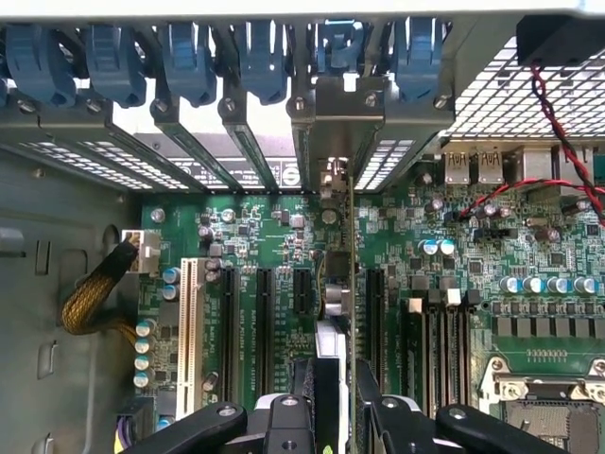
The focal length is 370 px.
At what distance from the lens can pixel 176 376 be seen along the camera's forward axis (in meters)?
0.21

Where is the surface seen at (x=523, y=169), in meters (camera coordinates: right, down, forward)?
(0.112, -0.031, 0.187)

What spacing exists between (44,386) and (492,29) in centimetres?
20.1

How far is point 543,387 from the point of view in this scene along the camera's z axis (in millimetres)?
201

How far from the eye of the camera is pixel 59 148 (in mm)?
130

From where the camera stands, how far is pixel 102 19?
0.227 ft

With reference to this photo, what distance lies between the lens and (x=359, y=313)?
20.9 cm

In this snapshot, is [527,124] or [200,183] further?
[200,183]

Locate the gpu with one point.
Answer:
[352, 266]

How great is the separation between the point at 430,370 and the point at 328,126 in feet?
0.51

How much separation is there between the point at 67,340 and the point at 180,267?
2.63 inches

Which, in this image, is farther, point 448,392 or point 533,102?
point 448,392

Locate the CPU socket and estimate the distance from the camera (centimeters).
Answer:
(548, 398), 20.0 centimeters

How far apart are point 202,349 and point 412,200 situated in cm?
14.6

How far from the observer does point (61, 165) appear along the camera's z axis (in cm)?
15.0

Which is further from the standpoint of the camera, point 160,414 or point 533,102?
point 160,414

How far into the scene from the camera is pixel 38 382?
14.8 cm

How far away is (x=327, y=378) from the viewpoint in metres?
0.12

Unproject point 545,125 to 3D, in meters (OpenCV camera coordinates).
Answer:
(0.107, -0.046, 0.161)
